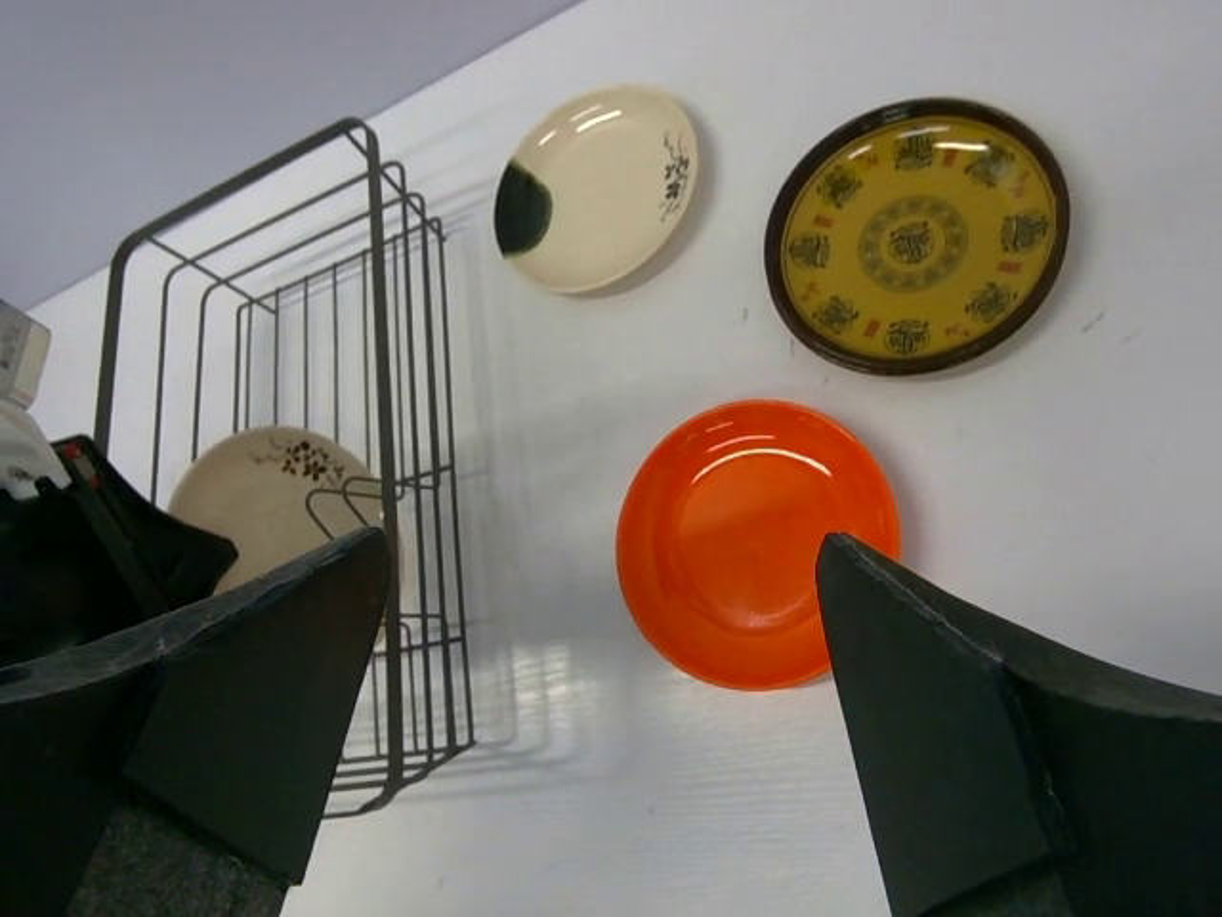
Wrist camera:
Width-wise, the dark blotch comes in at 3.9 cm.
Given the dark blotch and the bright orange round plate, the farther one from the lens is the dark blotch.
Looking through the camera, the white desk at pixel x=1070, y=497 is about 35.1 cm away.
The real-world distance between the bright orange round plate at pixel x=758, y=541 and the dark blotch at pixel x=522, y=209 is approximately 28.7 cm.
